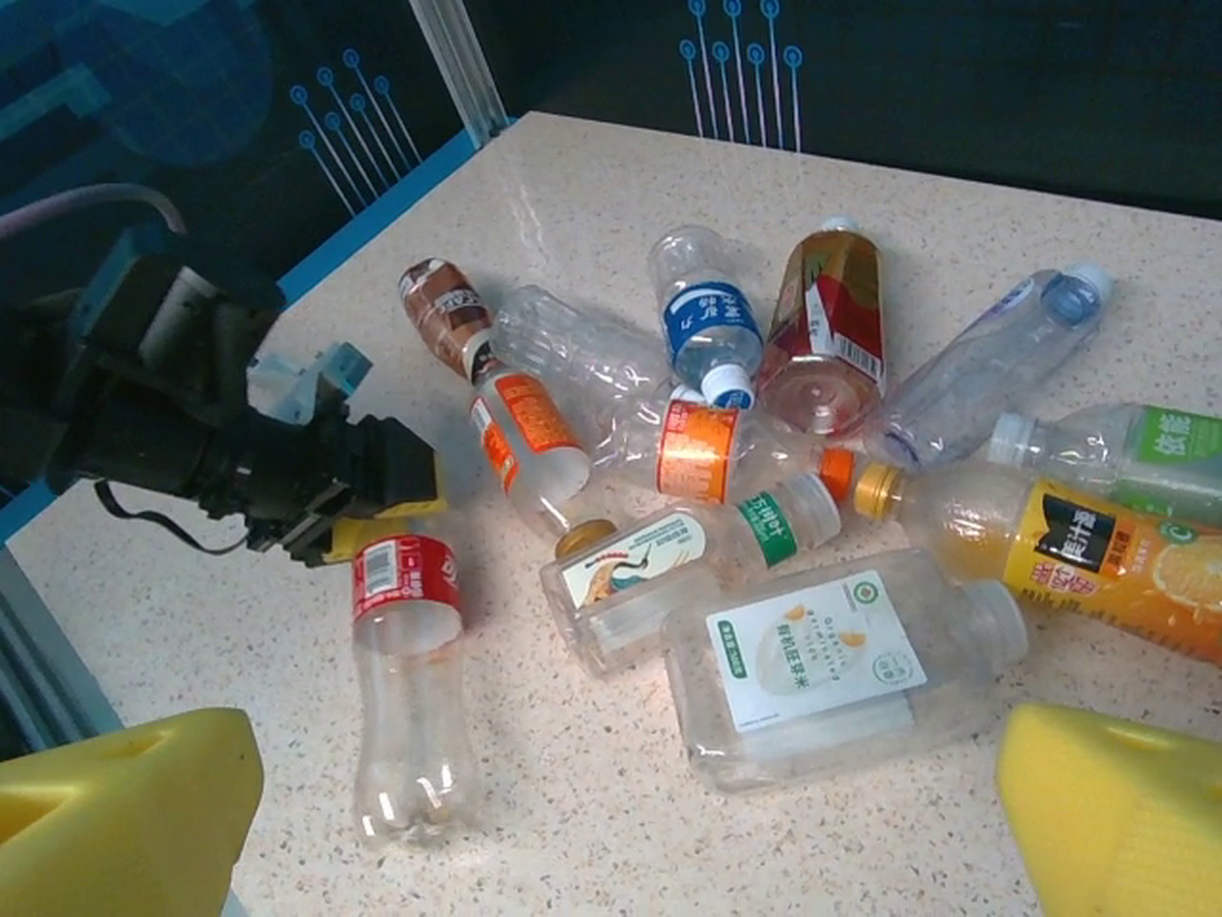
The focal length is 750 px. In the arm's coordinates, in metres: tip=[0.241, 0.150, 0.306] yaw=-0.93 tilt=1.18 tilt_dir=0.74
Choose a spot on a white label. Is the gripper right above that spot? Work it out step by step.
White label: pixel (821, 648)
Going straight down, the gripper lands: below the image
Error right in the image ≈ 0.034 m
Error up in the image ≈ 0.126 m
Image right, in the arm's axes = (cos(yaw), sin(yaw)) = (cos(-0.93), sin(-0.93)) = (0.598, -0.802)
Image up, in the arm's axes = (-sin(yaw), cos(yaw)) = (0.802, 0.598)
Move = error right × image right + error up × image up = 0.034 × (0.598, -0.802) + 0.126 × (0.802, 0.598) = (0.121, 0.048) m
New position = tip + move = (0.241, 0.150) + (0.121, 0.048) = (0.362, 0.198) m
Distance to move = √(0.121² + 0.048²) = 0.130 m
Lined up (within 0.02 m)? 0.130 ≥ 0.02, so no
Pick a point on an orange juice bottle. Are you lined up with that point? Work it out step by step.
Orange juice bottle: pixel (1066, 549)
Going straight down, the gripper lands: below the image
Error right in the image ≈ 0.149 m
Error up in the image ≈ 0.157 m
Image right, in the arm's axes = (cos(yaw), sin(yaw)) = (cos(-0.93), sin(-0.93)) = (0.598, -0.802)
Image up, in the arm's axes = (-sin(yaw), cos(yaw)) = (0.802, 0.598)
Move = error right × image right + error up × image up = 0.149 × (0.598, -0.802) + 0.157 × (0.802, 0.598) = (0.215, -0.026) m
New position = tip + move = (0.241, 0.150) + (0.215, -0.026) = (0.456, 0.124) m
Distance to move = √(0.215² + (-0.026)²) = 0.217 m
Lined up (within 0.02 m)? 0.217 ≥ 0.02, so no
